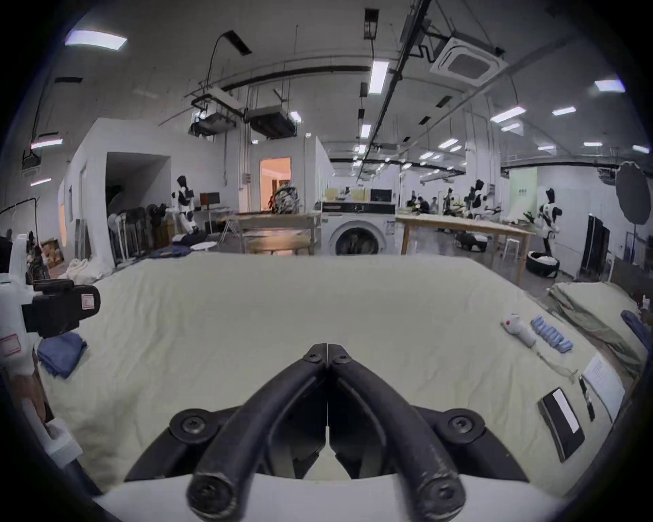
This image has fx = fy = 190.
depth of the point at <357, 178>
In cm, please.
About 781.8cm.
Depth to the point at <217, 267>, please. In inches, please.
About 32.5in.
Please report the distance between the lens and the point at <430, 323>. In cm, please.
About 42.9cm.
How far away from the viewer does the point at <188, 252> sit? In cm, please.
About 100.6cm.
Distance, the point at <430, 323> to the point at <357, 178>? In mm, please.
About 8341mm.
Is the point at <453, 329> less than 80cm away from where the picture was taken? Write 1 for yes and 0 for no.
1
